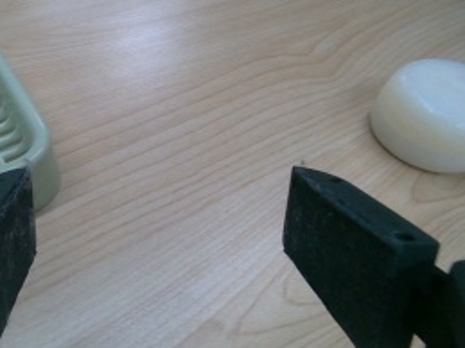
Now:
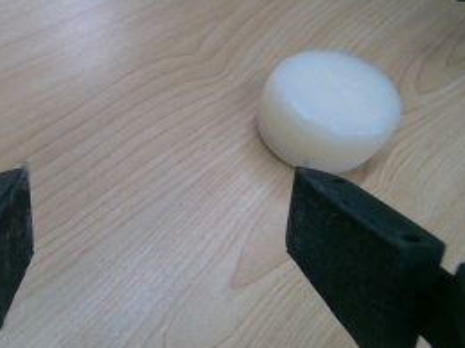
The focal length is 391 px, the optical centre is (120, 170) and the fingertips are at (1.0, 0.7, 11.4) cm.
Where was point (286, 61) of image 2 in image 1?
[409, 65]
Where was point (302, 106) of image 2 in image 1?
[429, 103]
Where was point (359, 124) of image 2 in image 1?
out of view
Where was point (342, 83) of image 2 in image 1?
out of view
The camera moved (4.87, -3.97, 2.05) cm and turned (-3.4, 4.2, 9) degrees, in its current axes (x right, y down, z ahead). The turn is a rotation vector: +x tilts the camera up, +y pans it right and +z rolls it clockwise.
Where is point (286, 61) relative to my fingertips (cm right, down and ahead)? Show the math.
Match in image 1: (409, 65)
Lens distortion: small
Corrected for the turn = (409, 65) rotated by (3.4, -4.2, -9) degrees = (352, 5)
Shift in x = 352 - 286 = 66 px
Pixels from centre = 352 - 120 = 232 px
Depth = (focal length × move right - pixels from centre × move ahead) / shift = (391 × 4.87 - 232 × 2.05) / 66 = (1904.17 - 475.6) / 66 = 1428.57 / 66 = 21.6 cm
Right of the camera = (x - centre x) × depth / focal length = (286 - 120) × 21.6 / 391 = 9.2 cm
Down from the camera = (y - centre y) × depth / focal length = (61 - 170) × 21.6 / 391 = -6.0 cm
Offset = (right, down, depth) - fingertips = (9.2, -6.0, 21.6) - (1.0, 0.7, 11.4) = (8.2, -6.7, 10.2) cm
Between the fingers? no
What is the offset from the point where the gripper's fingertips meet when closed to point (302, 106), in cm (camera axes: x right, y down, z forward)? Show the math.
Match in image 1: (429, 103)
Lens distortion: small
Corrected for the turn = (429, 103) rotated by (3.4, -4.2, -9) degrees = (374, 39)
Shift in x = 374 - 302 = 72 px
Pixels from centre = 374 - 120 = 254 px
Depth = (focal length × move right - pixels from centre × move ahead) / shift = (391 × 4.87 - 254 × 2.05) / 72 = (1904.17 - 520.7) / 72 = 1383.47 / 72 = 19.2 cm
Right of the camera = (x - centre x) × depth / focal length = (302 - 120) × 19.2 / 391 = 8.9 cm
Down from the camera = (y - centre y) × depth / focal length = (106 - 170) × 19.2 / 391 = -3.1 cm
Offset = (right, down, depth) - fingertips = (8.9, -3.1, 19.2) - (1.0, 0.7, 11.4) = (7.9, -3.8, 7.8) cm
Between the fingers? no
